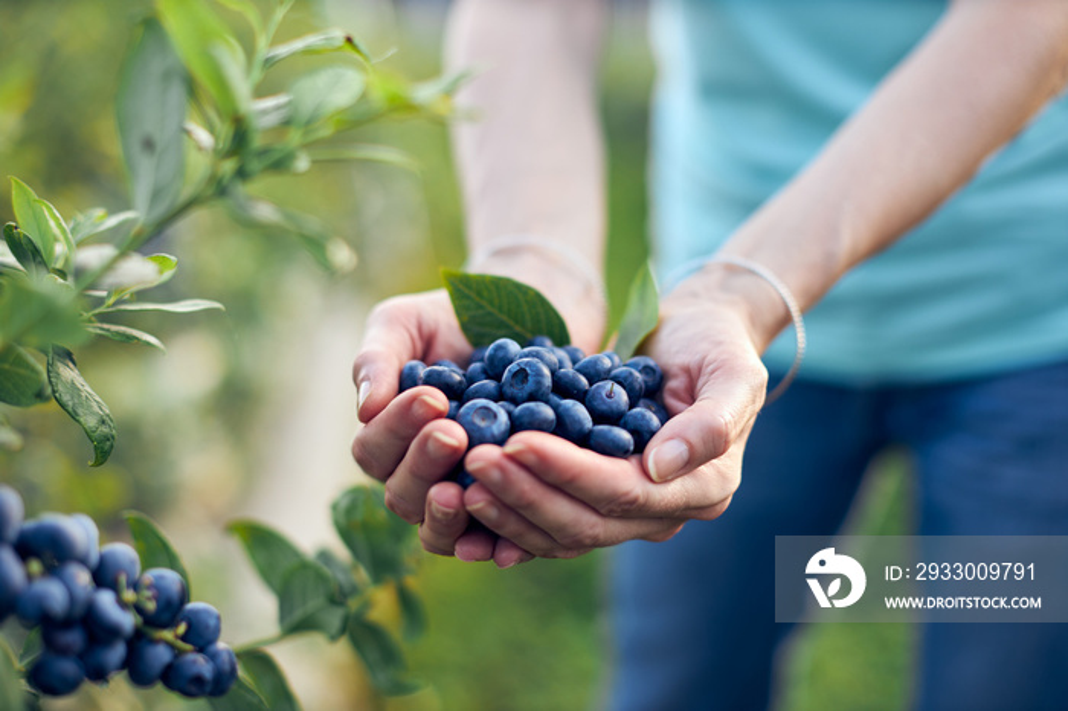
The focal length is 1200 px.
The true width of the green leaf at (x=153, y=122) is 20 millimeters.
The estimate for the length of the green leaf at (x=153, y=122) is 64 millimeters.
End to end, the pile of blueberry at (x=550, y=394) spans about 91 millimeters.
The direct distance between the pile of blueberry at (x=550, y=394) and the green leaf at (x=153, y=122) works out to 157 millimeters.
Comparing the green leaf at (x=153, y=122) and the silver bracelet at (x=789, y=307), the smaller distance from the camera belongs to the green leaf.
